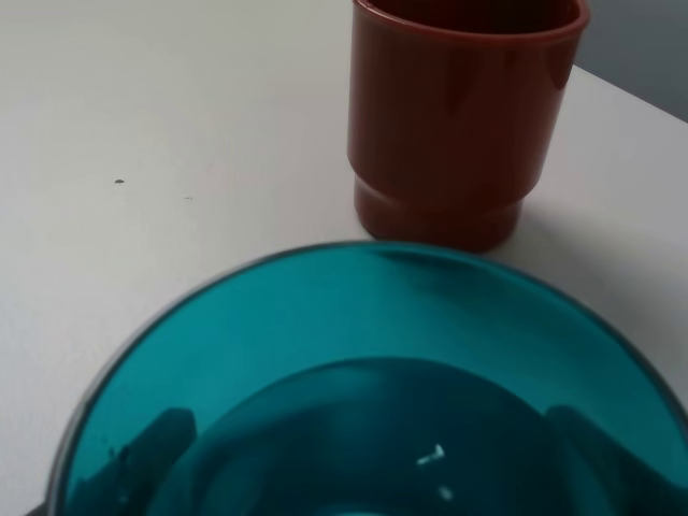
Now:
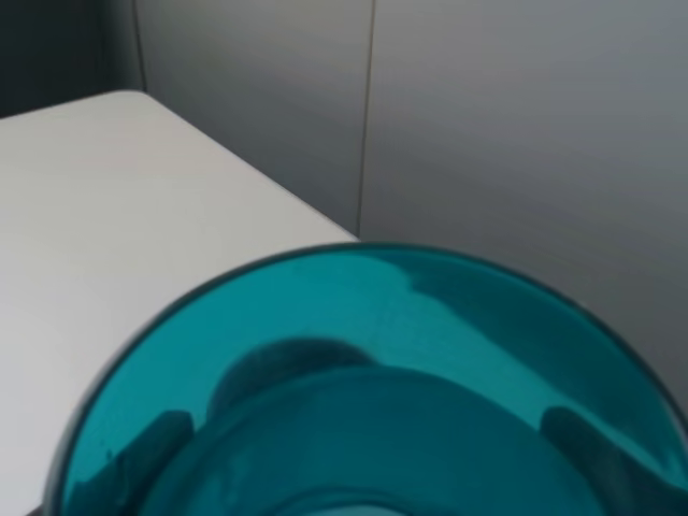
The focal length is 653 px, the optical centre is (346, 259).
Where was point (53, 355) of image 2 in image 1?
[193, 51]
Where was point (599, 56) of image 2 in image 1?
out of view
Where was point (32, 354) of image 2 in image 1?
[173, 47]
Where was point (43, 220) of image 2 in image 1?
out of view
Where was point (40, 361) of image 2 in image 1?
[180, 53]
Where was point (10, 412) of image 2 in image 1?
[147, 82]
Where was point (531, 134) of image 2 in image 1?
out of view
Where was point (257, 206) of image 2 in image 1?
out of view
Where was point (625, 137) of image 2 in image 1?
out of view
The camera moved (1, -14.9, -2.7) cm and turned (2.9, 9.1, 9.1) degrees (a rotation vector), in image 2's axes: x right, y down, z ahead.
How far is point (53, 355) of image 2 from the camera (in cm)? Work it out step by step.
In image 1: (193, 51)
Lens distortion: small
Corrected for the turn = (193, 51) rotated by (-2.9, -9.1, -9.1) degrees = (51, 112)
Parallax in y = 112 − 355 = -243 px
Pixels from centre = 112 − 259 = -147 px
Depth = (focal length × move down − pixels from centre × move ahead) ÷ parallax = (653 × (-14.9) − (-147) × (-2.7)) ÷ (-243) = (-9729.7 − 396.9) ÷ (-243) = -10126.6 ÷ (-243) = 41.7 cm
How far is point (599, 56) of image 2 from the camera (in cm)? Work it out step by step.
In image 1: out of view, so can't triangulate
Depth ≈ 44.3 cm
